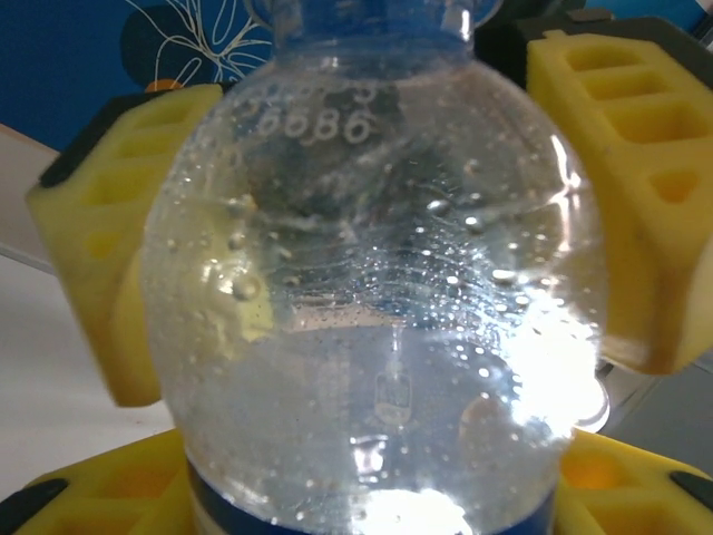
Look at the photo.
Question: Depth to point (178, 70), please.
Answer: 54.4 cm

Question: Checking: how far is point (530, 227) from point (575, 293)?
Answer: 0.9 cm

Question: What's the additional depth of point (2, 139) compared with point (530, 227)?
Answer: 50.8 cm

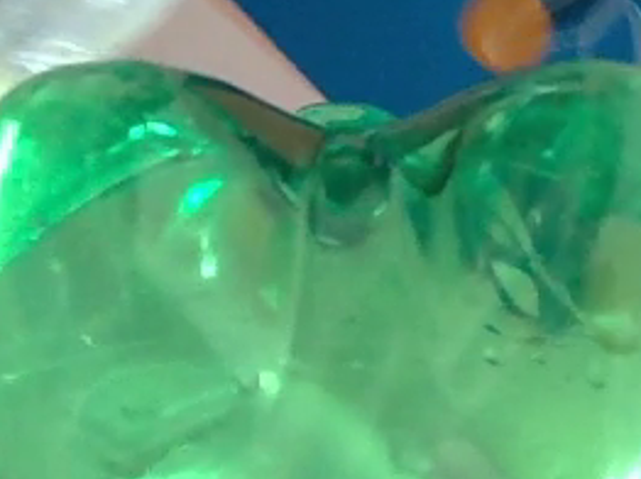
Question: Depth to point (170, 169), please.
Answer: 7.2 cm

Question: Checking: how far is point (404, 392) from point (568, 47)?
Answer: 64.3 cm

Question: What's the additional depth of point (568, 47) compared with point (573, 416)?
Answer: 60.4 cm

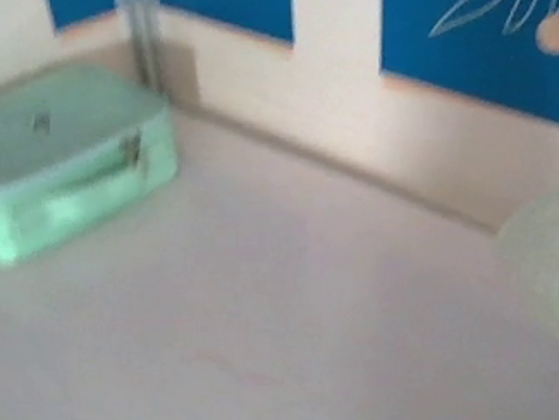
Question: Depth to point (85, 253), please.
Answer: 72.3 cm

Question: Checking: how far is point (23, 276) from point (81, 169)?
Answer: 12.2 cm

Question: What's the additional depth of point (73, 18) compared with point (23, 276)?
Answer: 20.3 cm

